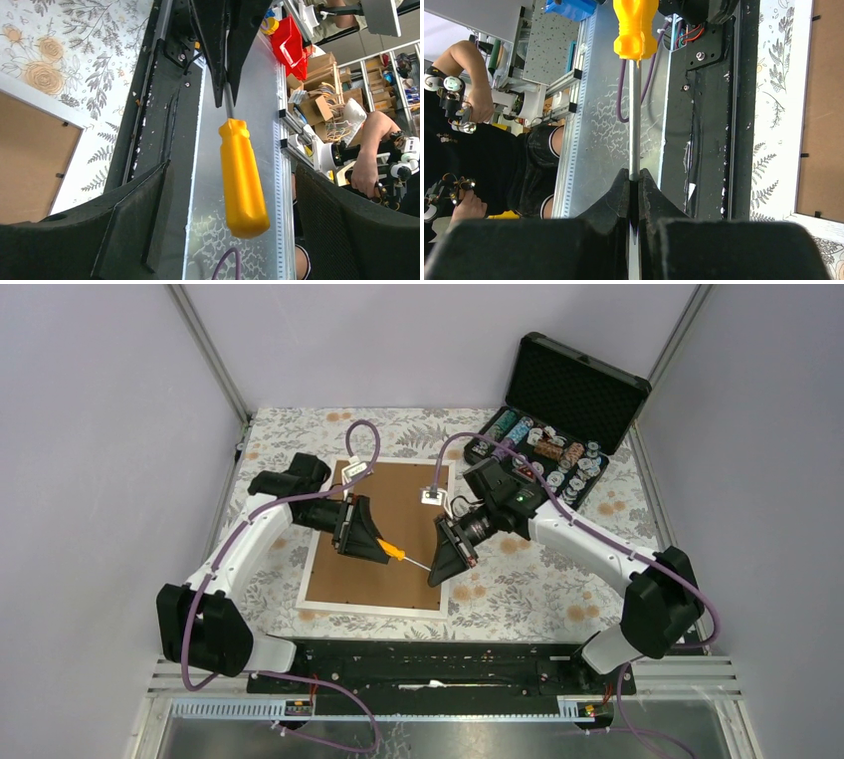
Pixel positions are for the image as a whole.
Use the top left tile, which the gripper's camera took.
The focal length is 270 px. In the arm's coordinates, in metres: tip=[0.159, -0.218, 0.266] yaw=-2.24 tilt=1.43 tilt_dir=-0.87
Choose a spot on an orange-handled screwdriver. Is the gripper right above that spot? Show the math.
Orange-handled screwdriver: at (243, 180)
Spot straight below the gripper: (33, 211)
Offset right in the image ≈ -0.016 m (measured in the arm's xy plane; from this camera angle, the point appears right of the landing spot)
Offset up in the image ≈ -0.015 m (measured in the arm's xy plane; from this camera angle, the point appears above the landing spot)
Image right, in the arm's axes = (cos(yaw), sin(yaw)) = (cos(-2.24), sin(-2.24)) = (-0.620, -0.784)
Image up, in the arm's axes = (-sin(yaw), cos(yaw)) = (0.784, -0.620)
Move = offset right × image right + offset up × image up = -0.016 × (-0.620, -0.784) + (-0.015) × (0.784, -0.620) = (-0.002, 0.022) m
New position = tip + move = (0.159, -0.218) + (-0.002, 0.022) = (0.157, -0.196) m
Length of the move = √((-0.002)² + 0.022²) = 0.022 m
Lined up (within 0.02 m)? 0.022 ≥ 0.02, so no
